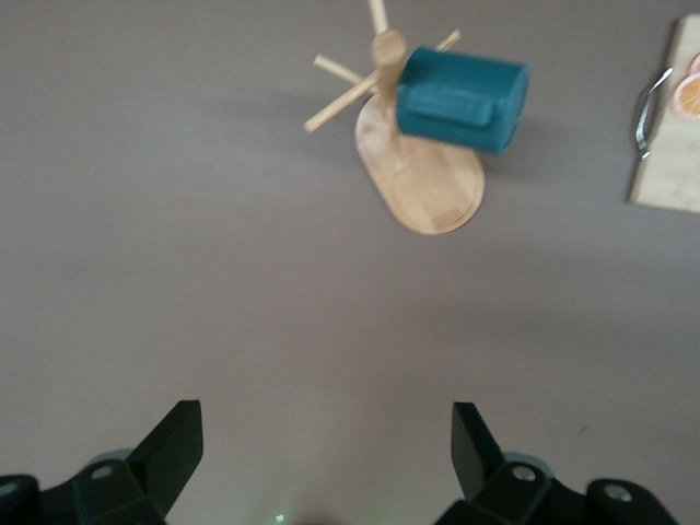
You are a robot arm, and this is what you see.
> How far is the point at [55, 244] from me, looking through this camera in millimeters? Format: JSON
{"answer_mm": 677}
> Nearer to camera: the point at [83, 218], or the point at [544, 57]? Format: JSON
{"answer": "point at [544, 57]"}
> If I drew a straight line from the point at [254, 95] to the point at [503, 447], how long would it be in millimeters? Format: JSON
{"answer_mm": 662}
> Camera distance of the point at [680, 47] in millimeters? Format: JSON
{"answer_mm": 540}
